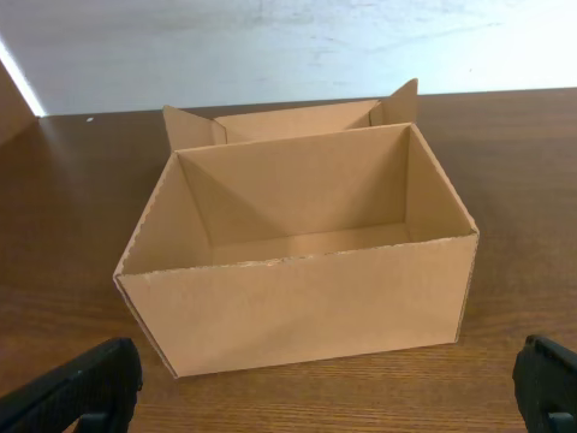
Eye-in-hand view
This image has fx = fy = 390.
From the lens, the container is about 23.0 centimetres away.
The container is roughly 19.4 centimetres across.
